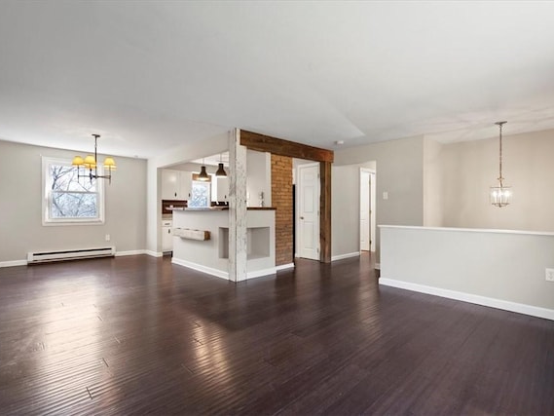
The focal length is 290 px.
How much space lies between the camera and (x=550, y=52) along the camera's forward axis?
8.08 feet

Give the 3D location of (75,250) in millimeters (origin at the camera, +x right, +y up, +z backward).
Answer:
(-4532, -962, -6420)

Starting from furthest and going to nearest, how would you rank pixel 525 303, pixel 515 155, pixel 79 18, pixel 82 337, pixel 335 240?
1. pixel 335 240
2. pixel 515 155
3. pixel 525 303
4. pixel 82 337
5. pixel 79 18

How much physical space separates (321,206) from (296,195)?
892 mm

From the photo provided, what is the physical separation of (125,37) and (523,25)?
9.25ft

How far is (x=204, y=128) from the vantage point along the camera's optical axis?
4.65 m

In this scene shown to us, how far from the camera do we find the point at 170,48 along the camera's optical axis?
89.9 inches

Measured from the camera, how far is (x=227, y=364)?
2212mm

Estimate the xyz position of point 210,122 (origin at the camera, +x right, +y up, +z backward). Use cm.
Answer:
(-99, 128, -433)

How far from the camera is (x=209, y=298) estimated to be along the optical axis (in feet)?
12.6

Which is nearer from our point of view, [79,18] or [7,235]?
[79,18]

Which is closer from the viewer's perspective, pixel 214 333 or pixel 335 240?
pixel 214 333

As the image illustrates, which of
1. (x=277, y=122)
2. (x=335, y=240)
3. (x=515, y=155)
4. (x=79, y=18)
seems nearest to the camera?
(x=79, y=18)

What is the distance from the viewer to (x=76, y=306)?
3.44 m

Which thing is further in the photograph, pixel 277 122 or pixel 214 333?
pixel 277 122

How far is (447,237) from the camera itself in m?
4.00

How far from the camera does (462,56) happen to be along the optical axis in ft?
8.25

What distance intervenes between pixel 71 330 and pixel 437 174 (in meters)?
6.08

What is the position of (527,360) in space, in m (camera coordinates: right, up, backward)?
(1.94, -1.19, -2.36)

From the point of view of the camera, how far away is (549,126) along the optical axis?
4.74m

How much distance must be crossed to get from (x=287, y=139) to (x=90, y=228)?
5005 millimetres

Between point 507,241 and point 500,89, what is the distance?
172 centimetres

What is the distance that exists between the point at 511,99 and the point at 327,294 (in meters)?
3.23
